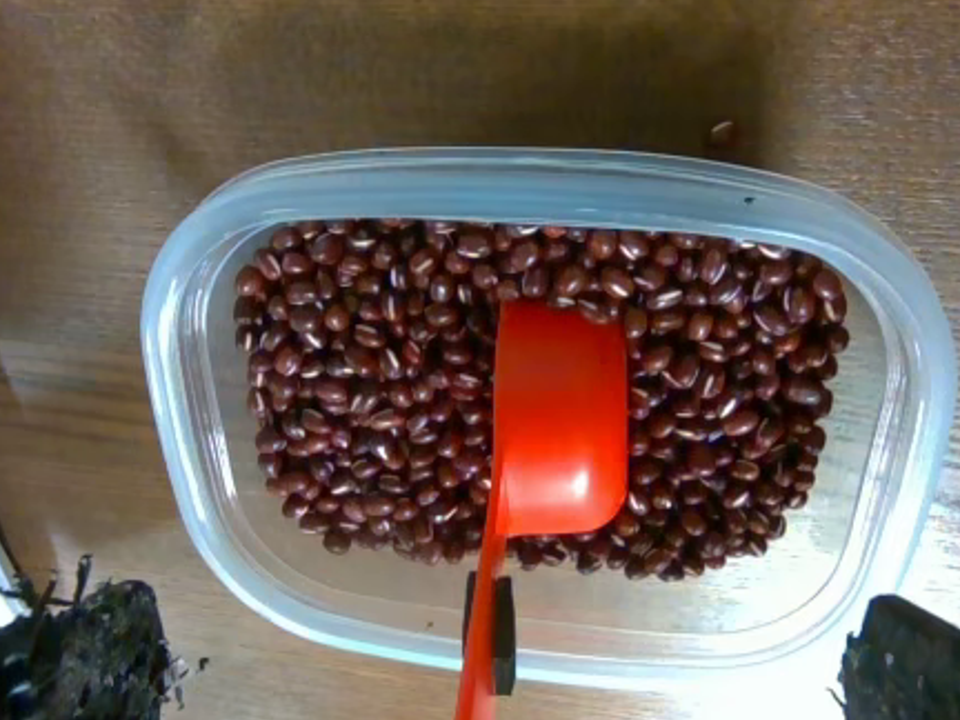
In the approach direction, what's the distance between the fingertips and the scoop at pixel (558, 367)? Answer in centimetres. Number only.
6.8
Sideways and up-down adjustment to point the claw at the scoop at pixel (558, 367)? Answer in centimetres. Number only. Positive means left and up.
[-0.9, +0.6]
